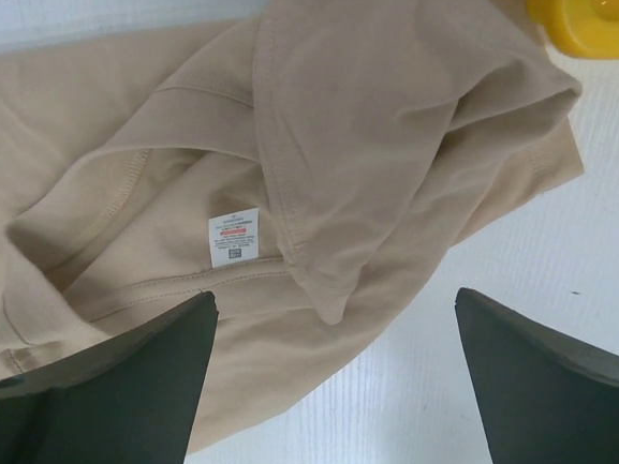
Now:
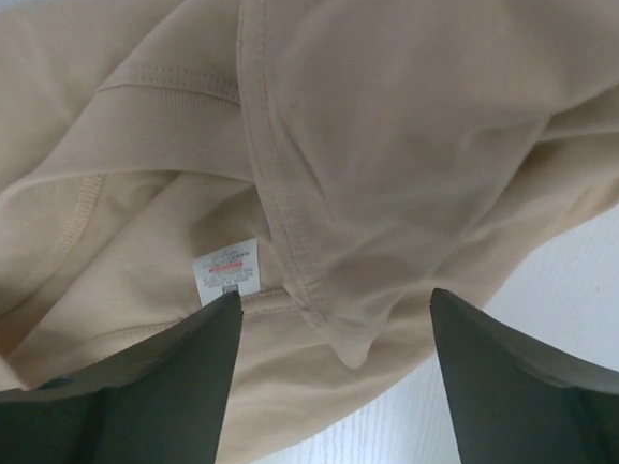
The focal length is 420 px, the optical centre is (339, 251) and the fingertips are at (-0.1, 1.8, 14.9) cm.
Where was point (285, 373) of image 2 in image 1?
[274, 332]
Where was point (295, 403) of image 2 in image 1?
[280, 365]
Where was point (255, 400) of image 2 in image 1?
[246, 360]
